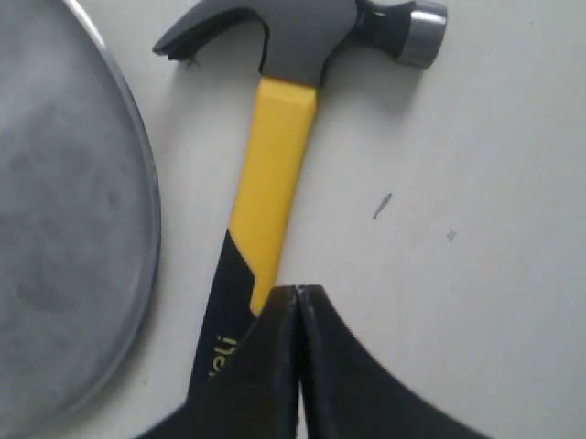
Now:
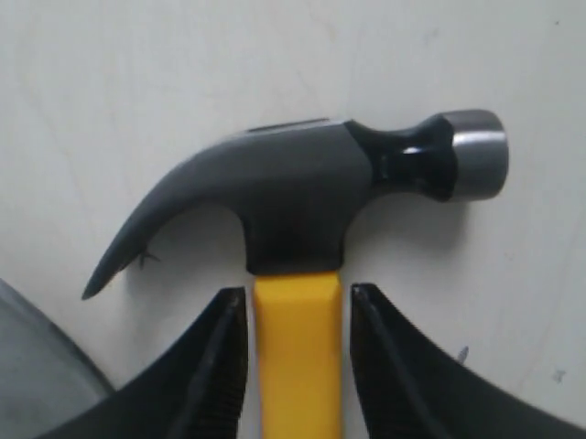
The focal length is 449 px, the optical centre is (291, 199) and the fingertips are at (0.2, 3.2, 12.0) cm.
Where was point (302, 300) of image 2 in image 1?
[287, 101]
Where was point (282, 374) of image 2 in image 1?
[260, 152]
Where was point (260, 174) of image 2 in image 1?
out of view
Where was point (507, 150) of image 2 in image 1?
[444, 31]
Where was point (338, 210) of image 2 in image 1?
[327, 39]
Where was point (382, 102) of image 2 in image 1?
out of view
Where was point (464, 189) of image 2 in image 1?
[409, 52]
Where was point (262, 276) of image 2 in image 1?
[267, 77]
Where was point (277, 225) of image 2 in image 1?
[287, 39]
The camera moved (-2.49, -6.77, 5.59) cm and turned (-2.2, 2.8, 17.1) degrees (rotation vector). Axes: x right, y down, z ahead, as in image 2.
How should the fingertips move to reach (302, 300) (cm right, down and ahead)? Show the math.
Same point in image 1: (287, 101)
Lens distortion: small
Without the rotation = (287, 101) rotated by (2.2, -2.8, -17.1) degrees = (234, 92)
Parallax in y = 92 − 300 = -208 px
Pixels from centre = 92 − 199 = -107 px
Depth = (focal length × move down − pixels from centre × move ahead) ÷ parallax = (449 × (-6.77) − (-107) × 5.59) ÷ (-208) = (-3039.73 − (-598.13)) ÷ (-208) = -2441.6 ÷ (-208) = 11.7 cm
Right of the camera = (x − centre x) × depth ÷ focal length = (302 − 291) × 11.7 ÷ 449 = 0.3 cm
Down from the camera = (y − centre y) × depth ÷ focal length = (300 − 199) × 11.7 ÷ 449 = 2.6 cm
Offset = (right, down, depth) − fingertips = (0.3, 2.6, 11.7) − (0.2, 3.2, 12.0) = (0.1, -0.6, -0.3) cm
Between the fingers? yes
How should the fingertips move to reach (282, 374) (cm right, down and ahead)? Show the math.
Same point in image 1: (260, 152)
Lens distortion: small
Without the rotation = (260, 152) rotated by (2.2, -2.8, -17.1) degrees = (223, 149)
Parallax in y = 149 − 374 = -225 px
Pixels from centre = 149 − 199 = -50 px
Depth = (focal length × move down − pixels from centre × move ahead) ÷ parallax = (449 × (-6.77) − (-50) × 5.59) ÷ (-225) = (-3039.73 − (-279.5)) ÷ (-225) = -2760.23 ÷ (-225) = 12.3 cm
Right of the camera = (x − centre x) × depth ÷ focal length = (282 − 291) × 12.3 ÷ 449 = -0.2 cm
Down from the camera = (y − centre y) × depth ÷ focal length = (374 − 199) × 12.3 ÷ 449 = 4.8 cm
Offset = (right, down, depth) − fingertips = (-0.2, 4.8, 12.3) − (0.2, 3.2, 12.0) = (-0.4, 1.6, 0.3) cm
Between the fingers? maybe
